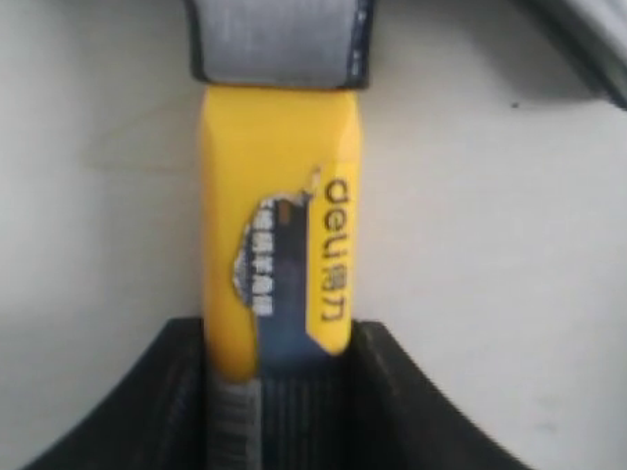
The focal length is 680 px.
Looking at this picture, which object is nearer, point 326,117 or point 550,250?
point 326,117

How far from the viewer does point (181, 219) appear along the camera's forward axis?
0.122 m

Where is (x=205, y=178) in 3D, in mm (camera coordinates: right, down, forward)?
(-15, -8, 92)

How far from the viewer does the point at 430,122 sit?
4.60 inches

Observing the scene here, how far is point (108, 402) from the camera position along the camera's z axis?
8.8cm

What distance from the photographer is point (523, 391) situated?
129mm

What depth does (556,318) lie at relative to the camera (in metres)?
0.125

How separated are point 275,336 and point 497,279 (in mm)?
47

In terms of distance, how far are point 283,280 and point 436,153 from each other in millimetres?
41

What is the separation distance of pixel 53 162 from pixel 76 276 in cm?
2.1

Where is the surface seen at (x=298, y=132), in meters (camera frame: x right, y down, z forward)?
(-0.002, -0.013, 0.088)

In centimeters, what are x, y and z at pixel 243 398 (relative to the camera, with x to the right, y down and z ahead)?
(-1.0, 2.3, 9.8)

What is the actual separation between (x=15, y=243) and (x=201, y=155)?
5.2 cm

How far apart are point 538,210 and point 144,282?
7.1 cm

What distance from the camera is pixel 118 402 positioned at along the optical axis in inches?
3.45

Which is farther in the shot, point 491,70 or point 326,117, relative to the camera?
point 491,70

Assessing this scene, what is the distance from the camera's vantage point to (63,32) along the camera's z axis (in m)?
0.114

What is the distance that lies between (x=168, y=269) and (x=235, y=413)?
0.115 feet

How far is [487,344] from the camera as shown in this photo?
127 millimetres

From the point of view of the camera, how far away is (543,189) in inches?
4.70
